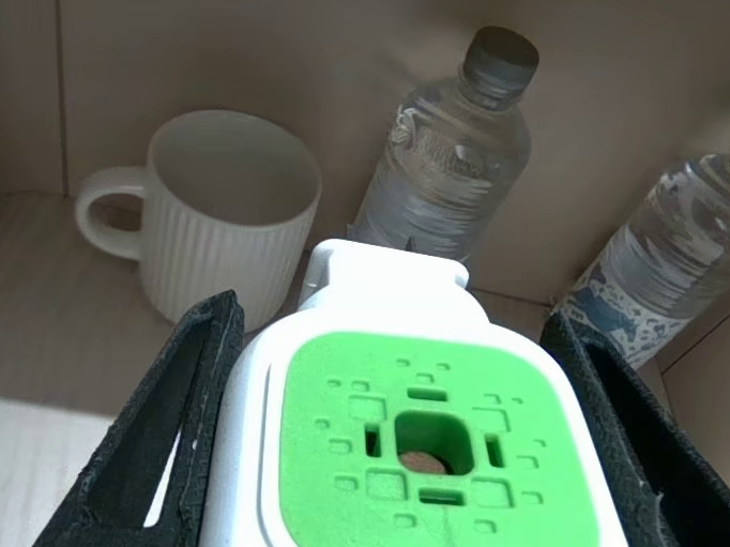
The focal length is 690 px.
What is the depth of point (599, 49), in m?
0.346
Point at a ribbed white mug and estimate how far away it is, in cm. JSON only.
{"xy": [227, 184], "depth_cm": 38.5}
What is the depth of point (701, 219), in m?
0.352
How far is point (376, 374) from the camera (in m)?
0.088
